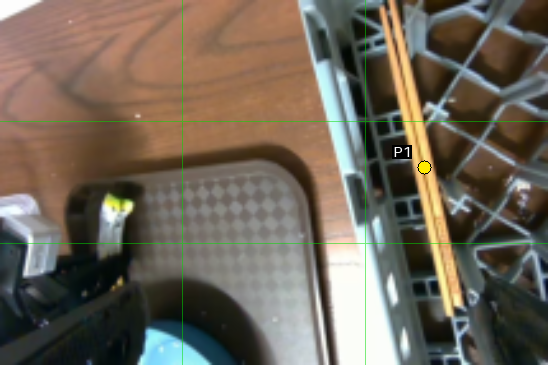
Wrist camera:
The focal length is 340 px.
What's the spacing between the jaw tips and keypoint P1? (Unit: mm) 186
